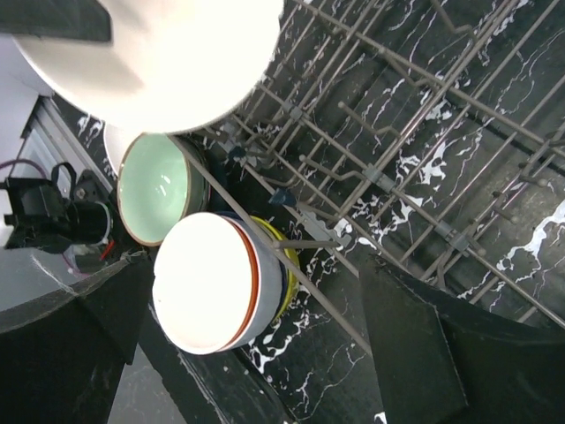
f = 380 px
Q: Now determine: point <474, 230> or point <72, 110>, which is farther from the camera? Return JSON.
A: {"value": "point <72, 110>"}
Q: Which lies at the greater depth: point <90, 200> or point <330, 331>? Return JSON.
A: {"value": "point <90, 200>"}
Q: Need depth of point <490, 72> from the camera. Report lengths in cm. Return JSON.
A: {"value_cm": 32.2}
